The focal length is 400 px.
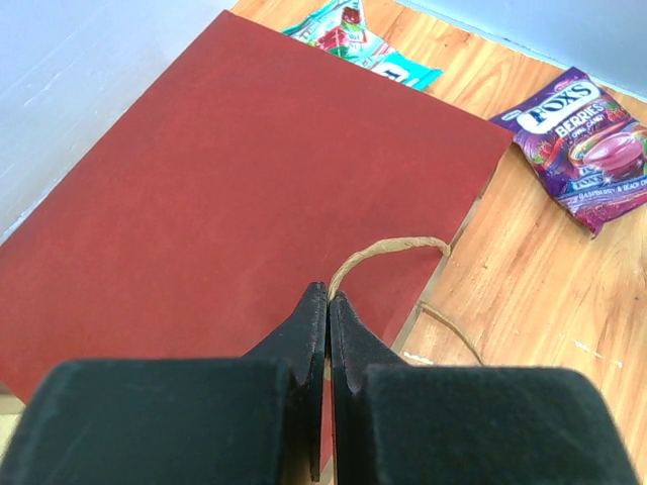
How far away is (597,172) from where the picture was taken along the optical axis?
0.372 meters

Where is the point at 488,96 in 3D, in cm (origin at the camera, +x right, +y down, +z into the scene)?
(18.0, -16.9, 44.3)

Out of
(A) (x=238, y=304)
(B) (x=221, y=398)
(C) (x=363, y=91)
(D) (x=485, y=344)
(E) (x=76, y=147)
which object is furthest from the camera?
(E) (x=76, y=147)

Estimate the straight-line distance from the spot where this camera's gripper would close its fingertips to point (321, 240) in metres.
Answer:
0.101

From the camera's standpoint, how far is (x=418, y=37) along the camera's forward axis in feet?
1.571

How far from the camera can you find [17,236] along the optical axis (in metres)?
0.287

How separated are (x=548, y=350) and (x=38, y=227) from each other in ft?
1.381

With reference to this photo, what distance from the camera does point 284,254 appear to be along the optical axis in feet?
0.811

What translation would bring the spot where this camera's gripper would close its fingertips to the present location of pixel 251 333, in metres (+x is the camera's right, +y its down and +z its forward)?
(-0.045, 0.033, 0.081)

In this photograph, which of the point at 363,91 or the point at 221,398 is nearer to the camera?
the point at 221,398

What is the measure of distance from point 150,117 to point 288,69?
0.369ft

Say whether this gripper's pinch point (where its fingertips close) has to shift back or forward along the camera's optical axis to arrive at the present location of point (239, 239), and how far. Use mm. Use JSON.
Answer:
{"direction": "forward", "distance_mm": 104}

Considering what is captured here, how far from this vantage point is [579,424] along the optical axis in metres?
0.031

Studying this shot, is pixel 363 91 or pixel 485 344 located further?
pixel 485 344

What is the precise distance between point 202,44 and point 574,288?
0.390 metres

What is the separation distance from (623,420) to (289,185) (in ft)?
1.078

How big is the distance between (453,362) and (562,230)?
170 mm

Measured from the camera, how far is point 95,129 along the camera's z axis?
1.405 feet

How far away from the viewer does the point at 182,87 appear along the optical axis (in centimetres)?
30.8

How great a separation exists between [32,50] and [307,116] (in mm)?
258

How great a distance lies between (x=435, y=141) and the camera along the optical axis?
26.5cm

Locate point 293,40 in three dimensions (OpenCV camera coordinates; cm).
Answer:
(-2.9, -16.8, 32.0)

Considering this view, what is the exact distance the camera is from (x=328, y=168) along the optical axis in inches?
10.51

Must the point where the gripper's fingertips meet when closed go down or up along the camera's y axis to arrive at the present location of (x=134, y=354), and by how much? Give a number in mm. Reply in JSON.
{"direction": "down", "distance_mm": 46}

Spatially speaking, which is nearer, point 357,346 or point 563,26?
point 357,346

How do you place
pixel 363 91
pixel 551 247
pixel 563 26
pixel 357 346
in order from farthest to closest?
1. pixel 563 26
2. pixel 551 247
3. pixel 363 91
4. pixel 357 346

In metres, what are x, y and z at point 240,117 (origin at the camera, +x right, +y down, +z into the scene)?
(-0.066, -0.095, 0.290)
